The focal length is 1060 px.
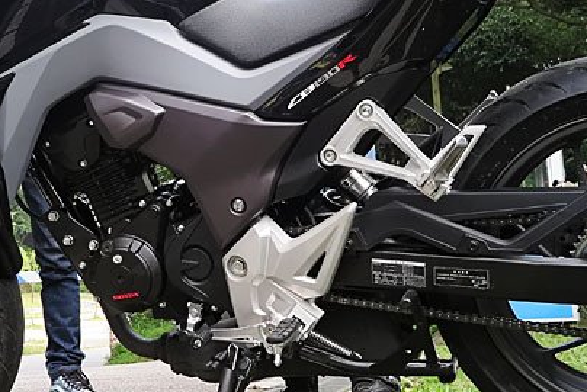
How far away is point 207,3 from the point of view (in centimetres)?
273

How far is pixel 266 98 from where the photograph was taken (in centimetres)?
258

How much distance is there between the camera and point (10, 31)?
9.38 feet

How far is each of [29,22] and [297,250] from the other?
994 millimetres

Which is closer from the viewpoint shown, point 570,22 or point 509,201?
point 509,201

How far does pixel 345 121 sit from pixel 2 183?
3.43 ft

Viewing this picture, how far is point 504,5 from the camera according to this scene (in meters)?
21.3

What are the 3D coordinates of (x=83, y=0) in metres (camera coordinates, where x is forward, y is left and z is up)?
(2.76, 0.56, 0.52)

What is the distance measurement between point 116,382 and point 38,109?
497 cm

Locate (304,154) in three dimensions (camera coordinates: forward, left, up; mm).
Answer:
(2567, -26, 101)

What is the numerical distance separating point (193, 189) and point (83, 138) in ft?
1.25

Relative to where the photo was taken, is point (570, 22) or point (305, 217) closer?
point (305, 217)

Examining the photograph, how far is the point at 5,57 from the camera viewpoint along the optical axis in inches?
113

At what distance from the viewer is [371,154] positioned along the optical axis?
261cm

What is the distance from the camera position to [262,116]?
2580 millimetres

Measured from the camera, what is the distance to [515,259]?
2439mm

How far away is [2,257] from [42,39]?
0.73m

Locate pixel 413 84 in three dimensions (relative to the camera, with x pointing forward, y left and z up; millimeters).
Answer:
(2558, -289, 270)

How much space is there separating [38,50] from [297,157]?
796 mm

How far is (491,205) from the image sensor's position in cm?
248

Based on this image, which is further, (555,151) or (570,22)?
(570,22)
